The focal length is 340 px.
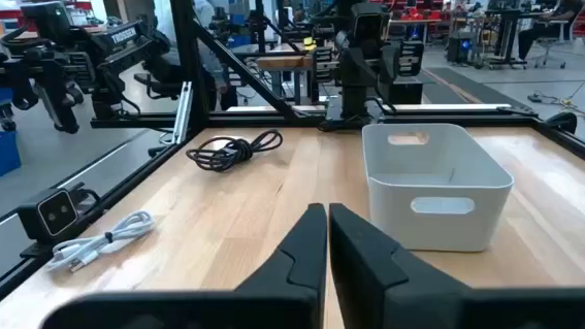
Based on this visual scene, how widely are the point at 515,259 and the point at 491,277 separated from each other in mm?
44

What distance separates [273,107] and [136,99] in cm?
36.4

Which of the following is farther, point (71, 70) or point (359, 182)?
point (71, 70)

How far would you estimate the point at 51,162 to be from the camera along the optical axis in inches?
110.43

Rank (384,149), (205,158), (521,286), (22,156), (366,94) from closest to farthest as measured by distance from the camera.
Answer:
(521,286) → (384,149) → (205,158) → (366,94) → (22,156)

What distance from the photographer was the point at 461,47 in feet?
14.488

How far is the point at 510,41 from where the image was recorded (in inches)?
165.08

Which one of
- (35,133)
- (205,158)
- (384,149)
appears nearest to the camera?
(384,149)

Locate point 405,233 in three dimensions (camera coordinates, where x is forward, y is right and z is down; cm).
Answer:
(34.7, 11.8, 7.2)

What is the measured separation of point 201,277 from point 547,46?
17.825 feet

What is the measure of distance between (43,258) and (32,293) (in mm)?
52

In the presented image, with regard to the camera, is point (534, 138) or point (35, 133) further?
point (35, 133)

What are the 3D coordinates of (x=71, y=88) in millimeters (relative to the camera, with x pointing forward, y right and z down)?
(724, -472, -163)

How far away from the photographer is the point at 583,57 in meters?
4.368

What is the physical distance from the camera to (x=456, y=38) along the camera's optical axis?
173.65 inches

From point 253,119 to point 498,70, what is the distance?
176.78 inches

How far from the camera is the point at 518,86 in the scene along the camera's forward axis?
346.8 cm

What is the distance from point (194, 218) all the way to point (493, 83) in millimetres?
4026

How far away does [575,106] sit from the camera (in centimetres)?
306.2

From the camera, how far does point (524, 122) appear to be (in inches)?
27.12

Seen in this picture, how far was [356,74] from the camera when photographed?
0.562m

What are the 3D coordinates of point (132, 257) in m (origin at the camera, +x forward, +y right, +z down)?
(0.376, -0.178, 0.103)

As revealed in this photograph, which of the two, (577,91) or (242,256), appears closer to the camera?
(242,256)
